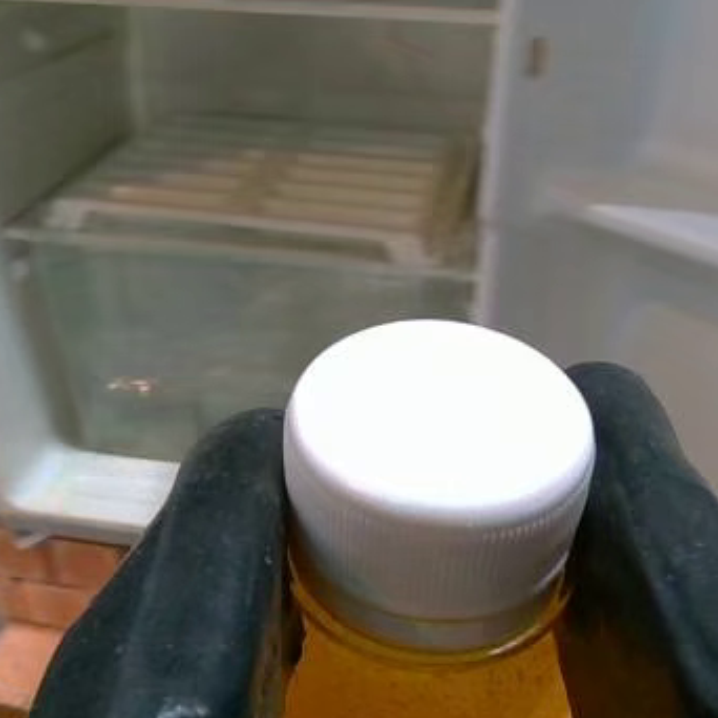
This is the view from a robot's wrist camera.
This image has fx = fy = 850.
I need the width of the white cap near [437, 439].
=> About 25mm across.
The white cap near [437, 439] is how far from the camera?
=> Maybe 73mm.
